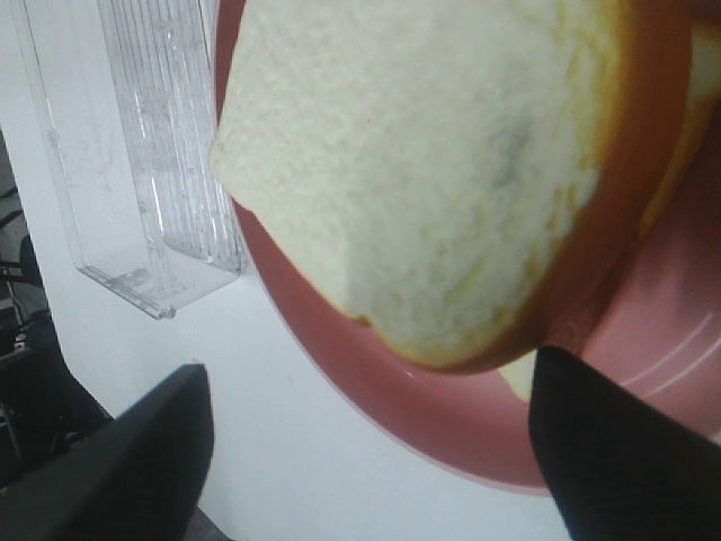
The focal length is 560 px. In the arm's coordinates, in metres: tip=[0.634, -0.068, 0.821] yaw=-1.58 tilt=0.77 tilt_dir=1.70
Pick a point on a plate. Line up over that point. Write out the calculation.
Plate: pixel (657, 337)
Spot straight below the gripper: (535, 269)
Gap right in the picture ≈ 0.037 m
Gap up in the picture ≈ -0.004 m
Picture right, in the arm's axes = (cos(yaw), sin(yaw)) = (cos(-1.58), sin(-1.58)) = (-0.009, -1.000)
Picture up, in the arm's axes = (-sin(yaw), cos(yaw)) = (1.000, -0.009)
Move = gap right × picture right + gap up × picture up = 0.037 × (-0.009, -1.000) + (-0.004) × (1.000, -0.009) = (-0.004, -0.037) m
New position = tip + move = (0.634, -0.068) + (-0.004, -0.037) = (0.630, -0.105) m
Length of the move = √((-0.004)² + (-0.037)²) = 0.037 m
Lined up to begin with (within 0.02 m)? 0.037 ≥ 0.02, so no
